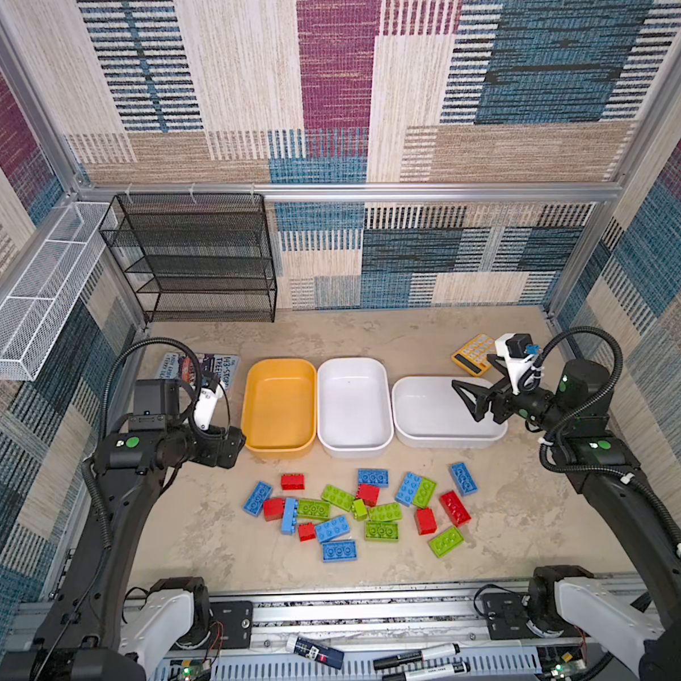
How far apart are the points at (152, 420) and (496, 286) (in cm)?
101.4
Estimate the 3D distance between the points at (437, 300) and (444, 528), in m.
0.658
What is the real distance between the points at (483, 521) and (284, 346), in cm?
63.5
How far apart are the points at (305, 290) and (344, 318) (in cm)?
13.7
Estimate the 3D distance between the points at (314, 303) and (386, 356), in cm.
28.4
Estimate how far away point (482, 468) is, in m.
0.922
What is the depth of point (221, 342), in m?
1.165
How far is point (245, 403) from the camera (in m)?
0.962
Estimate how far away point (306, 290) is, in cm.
122.4
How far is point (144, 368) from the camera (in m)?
1.115
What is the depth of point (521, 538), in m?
0.841
